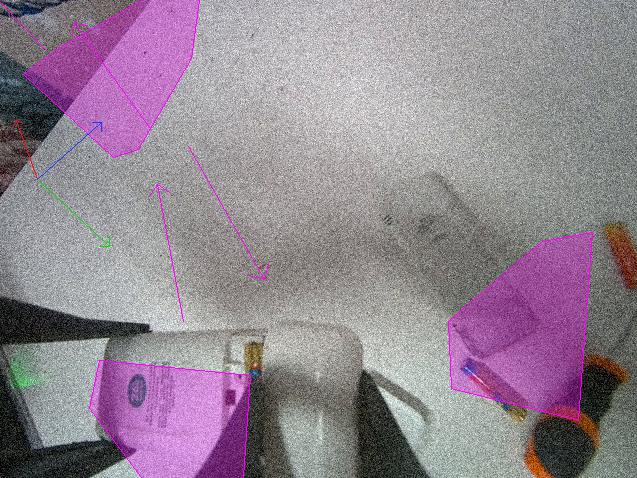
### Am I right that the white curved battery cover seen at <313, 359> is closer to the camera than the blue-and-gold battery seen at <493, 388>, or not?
Yes

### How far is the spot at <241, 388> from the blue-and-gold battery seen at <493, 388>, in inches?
Straight line: 6.7 in.

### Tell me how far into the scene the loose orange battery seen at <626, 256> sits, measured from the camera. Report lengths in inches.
Estimated at 7.3 in.

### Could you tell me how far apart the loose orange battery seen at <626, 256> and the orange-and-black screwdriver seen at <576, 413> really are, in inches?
~4.0 in

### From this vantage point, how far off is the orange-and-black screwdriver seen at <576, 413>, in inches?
About 6.5 in from the camera.

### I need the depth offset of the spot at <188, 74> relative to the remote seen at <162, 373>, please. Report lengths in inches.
The spot at <188, 74> is farther by 8.7 in.

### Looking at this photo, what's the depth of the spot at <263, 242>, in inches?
10.5 in from the camera.

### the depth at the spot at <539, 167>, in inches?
About 8.6 in.

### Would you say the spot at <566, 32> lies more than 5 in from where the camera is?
Yes

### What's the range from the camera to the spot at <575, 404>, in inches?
Around 6.6 in.

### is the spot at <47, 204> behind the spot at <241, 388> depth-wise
Yes

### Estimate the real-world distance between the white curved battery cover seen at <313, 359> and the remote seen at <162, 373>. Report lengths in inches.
It comes to 3.7 in.

